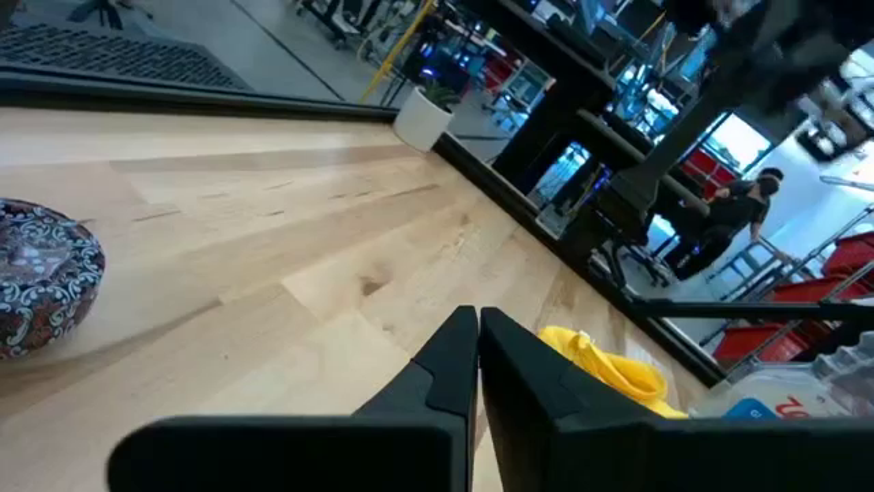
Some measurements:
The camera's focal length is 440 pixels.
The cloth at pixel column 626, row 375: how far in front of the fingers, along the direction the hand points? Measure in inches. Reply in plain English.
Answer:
Moving straight along its axis, the tool tip reaches the level of the cloth at pixel column 626, row 375 after 10.5 inches.
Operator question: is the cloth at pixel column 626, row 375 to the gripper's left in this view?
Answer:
no
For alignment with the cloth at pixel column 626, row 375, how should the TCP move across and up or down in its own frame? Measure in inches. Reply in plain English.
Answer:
To line the gripper up with the cloth at pixel column 626, row 375 in its own frame, it should move 6.7 inches right and 8.1 inches down.
